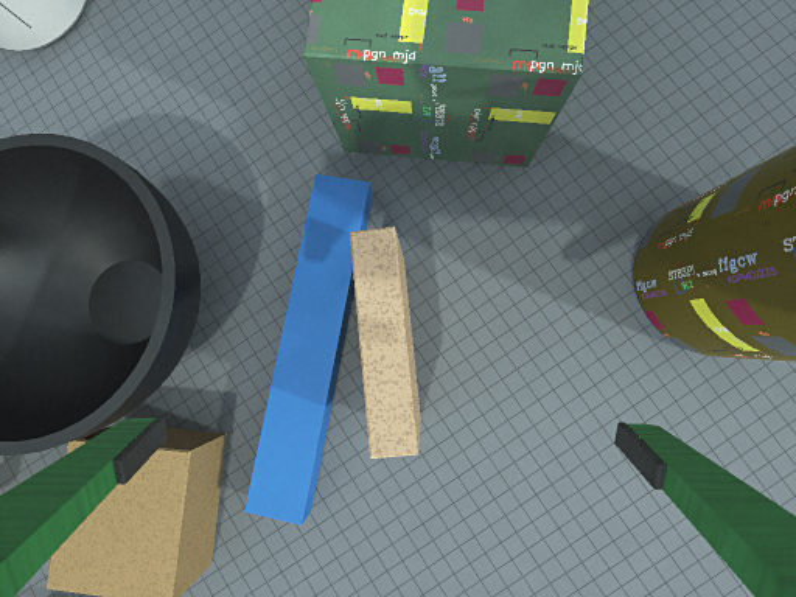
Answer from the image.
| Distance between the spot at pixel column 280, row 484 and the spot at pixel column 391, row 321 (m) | 0.101 |
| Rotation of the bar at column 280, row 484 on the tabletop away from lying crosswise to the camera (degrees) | 79 |
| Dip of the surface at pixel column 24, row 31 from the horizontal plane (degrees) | 90 |
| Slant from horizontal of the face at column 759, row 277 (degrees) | 90 |
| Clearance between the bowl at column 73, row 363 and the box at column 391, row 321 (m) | 0.067 |
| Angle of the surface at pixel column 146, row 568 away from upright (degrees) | 90 |
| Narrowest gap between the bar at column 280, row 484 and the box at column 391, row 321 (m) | 0.006 |
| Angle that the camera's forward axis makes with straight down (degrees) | 7 |
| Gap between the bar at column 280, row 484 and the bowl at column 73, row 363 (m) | 0.037 |
